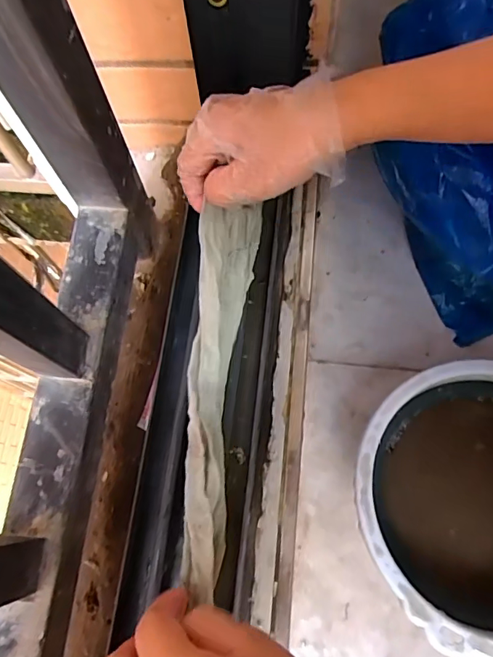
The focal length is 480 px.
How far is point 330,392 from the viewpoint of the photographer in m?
0.523

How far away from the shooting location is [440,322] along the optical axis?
0.545 m

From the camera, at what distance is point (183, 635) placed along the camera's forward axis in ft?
0.673

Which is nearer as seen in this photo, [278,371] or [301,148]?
[301,148]

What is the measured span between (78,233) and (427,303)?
15.45 inches

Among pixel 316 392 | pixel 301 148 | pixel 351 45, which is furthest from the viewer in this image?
pixel 351 45

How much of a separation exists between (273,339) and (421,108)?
0.209 meters

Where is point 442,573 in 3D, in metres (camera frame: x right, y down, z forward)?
(0.172, 0.216, 0.421)

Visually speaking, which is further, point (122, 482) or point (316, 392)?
point (316, 392)

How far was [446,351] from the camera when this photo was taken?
0.536 metres

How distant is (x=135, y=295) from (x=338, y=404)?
24.5 centimetres

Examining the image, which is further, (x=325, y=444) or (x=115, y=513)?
(x=325, y=444)

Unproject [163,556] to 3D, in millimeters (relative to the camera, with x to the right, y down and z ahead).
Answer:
(-53, 146, 305)

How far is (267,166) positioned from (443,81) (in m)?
0.101

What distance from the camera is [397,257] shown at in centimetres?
57.4

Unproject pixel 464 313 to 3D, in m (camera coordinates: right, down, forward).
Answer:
(0.241, -0.017, 0.528)

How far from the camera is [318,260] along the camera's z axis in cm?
57.2

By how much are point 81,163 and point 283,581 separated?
0.326 m

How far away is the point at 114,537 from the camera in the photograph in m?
0.346

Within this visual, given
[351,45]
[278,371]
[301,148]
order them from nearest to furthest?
[301,148] < [278,371] < [351,45]

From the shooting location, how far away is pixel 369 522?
401mm

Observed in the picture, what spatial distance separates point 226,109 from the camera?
0.278 meters

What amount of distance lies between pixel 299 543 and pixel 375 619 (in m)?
0.095
